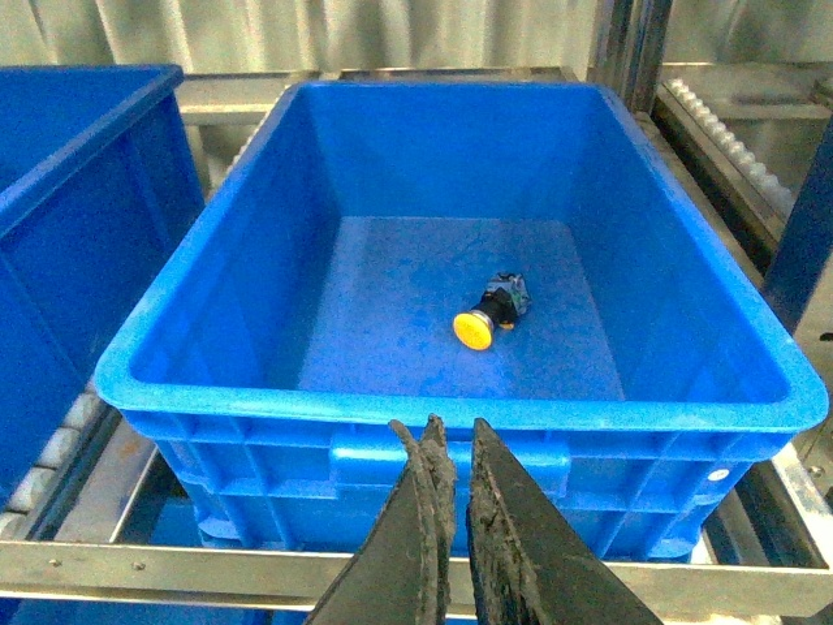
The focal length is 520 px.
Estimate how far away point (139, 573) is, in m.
0.338
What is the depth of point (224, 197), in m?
0.364
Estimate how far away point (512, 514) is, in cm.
7.2
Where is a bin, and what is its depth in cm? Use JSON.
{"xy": [236, 408], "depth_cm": 22.1}
